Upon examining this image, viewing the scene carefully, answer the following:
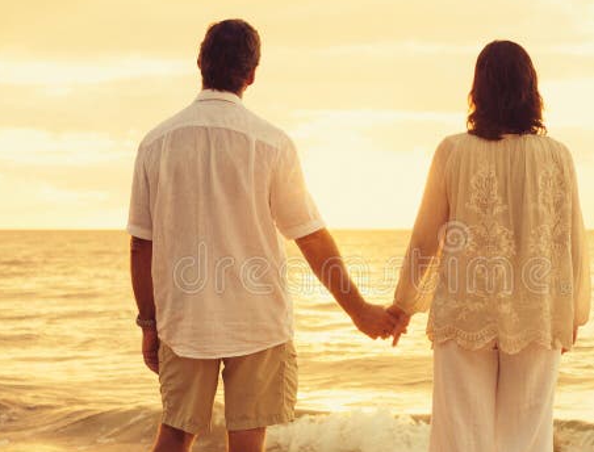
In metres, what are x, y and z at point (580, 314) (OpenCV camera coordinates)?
(1.01, 0.32, 3.87)

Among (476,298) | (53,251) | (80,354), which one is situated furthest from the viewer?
(53,251)

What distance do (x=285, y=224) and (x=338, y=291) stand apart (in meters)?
0.37

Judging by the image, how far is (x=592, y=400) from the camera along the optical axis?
11.1 metres

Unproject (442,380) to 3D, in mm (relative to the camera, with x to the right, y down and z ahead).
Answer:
(514, 547, 3875)

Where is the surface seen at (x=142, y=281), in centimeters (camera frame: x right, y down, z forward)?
(-55, 20, 401)

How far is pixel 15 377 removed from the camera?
14052 mm

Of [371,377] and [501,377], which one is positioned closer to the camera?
[501,377]

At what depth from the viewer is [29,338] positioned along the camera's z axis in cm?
1958

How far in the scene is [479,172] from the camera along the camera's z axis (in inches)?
150

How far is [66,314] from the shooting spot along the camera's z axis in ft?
80.4

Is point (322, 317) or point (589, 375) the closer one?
point (589, 375)

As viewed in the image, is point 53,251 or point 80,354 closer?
point 80,354

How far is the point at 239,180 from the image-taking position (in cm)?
380

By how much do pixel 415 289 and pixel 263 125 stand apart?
2.69ft

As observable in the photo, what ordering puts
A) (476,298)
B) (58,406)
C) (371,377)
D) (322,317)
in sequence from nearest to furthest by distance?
1. (476,298)
2. (58,406)
3. (371,377)
4. (322,317)

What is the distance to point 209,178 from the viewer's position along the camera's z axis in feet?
12.5

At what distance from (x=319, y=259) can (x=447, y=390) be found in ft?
2.12

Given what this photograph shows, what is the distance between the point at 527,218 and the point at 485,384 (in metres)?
0.60

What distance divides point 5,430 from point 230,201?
7122 mm

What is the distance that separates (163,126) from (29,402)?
26.6 ft

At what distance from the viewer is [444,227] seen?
154 inches

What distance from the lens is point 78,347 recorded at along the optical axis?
59.3ft
